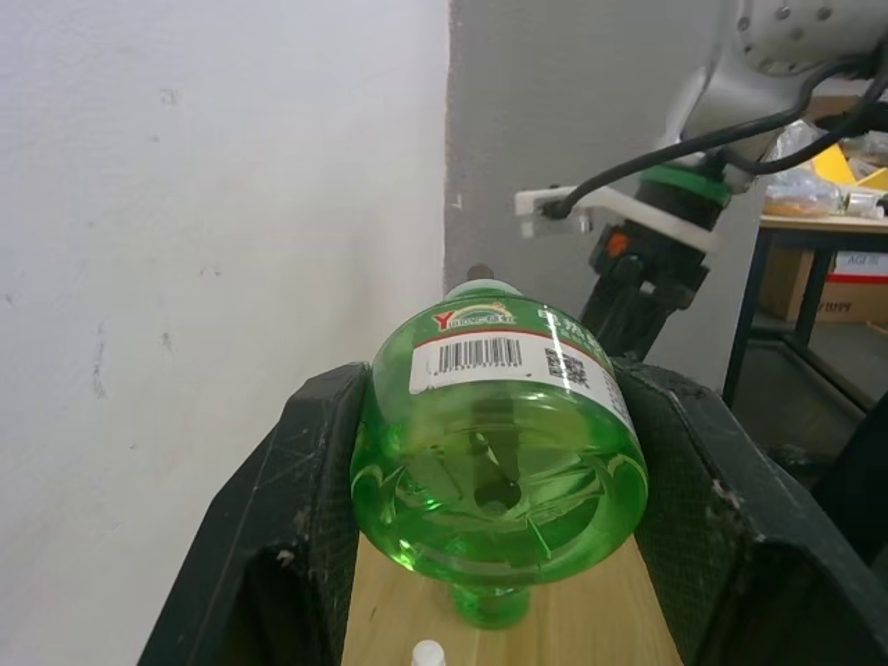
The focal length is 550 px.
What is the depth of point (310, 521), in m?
0.060
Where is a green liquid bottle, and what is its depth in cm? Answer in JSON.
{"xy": [501, 475], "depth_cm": 7.6}
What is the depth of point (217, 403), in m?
0.207
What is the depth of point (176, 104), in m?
0.175
